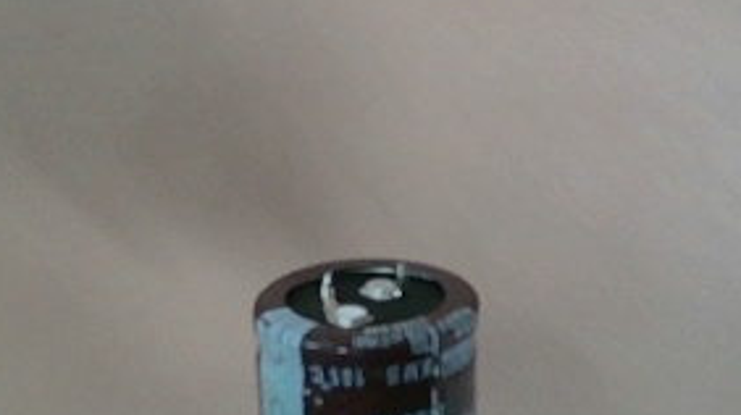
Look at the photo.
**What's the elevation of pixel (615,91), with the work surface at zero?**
Approx. 0.0 inches.

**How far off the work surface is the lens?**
Approx. 8.4 inches.

